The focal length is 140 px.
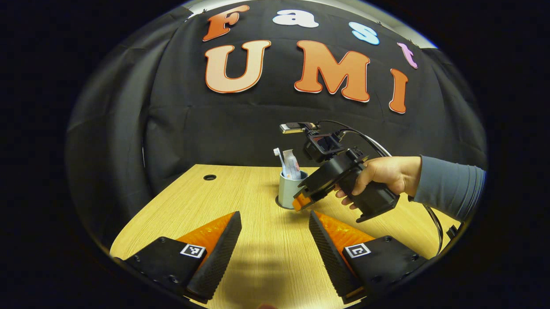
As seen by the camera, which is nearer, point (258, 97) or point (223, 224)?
point (223, 224)

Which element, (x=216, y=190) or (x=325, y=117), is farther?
(x=325, y=117)

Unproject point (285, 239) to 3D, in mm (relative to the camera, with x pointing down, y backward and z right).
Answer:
(199, -244, 21)

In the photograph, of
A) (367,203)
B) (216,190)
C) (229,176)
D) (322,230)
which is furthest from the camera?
(229,176)

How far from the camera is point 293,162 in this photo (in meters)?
0.366

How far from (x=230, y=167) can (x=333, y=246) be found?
601 millimetres

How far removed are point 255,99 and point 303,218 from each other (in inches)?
20.44

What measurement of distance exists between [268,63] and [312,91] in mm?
235

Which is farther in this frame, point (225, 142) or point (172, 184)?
point (225, 142)

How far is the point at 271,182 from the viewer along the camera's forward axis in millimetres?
508

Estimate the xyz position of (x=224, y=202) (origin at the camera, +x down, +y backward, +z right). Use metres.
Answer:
(0.155, -0.366, -0.145)

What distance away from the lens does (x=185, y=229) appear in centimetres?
24.0

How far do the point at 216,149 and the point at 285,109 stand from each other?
376 mm

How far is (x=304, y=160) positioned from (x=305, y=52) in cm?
57.7

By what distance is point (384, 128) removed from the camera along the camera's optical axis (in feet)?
1.913

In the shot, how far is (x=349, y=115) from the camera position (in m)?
0.569

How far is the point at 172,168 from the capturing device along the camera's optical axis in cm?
55.7

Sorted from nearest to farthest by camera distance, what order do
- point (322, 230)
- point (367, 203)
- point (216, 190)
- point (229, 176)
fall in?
point (322, 230)
point (367, 203)
point (216, 190)
point (229, 176)

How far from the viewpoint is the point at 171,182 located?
0.525 m

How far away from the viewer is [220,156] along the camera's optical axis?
63.8cm

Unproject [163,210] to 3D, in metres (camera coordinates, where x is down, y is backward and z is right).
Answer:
(0.182, -0.282, -0.326)

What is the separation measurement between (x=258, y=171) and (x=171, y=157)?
0.444m

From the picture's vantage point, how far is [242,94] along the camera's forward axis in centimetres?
53.2
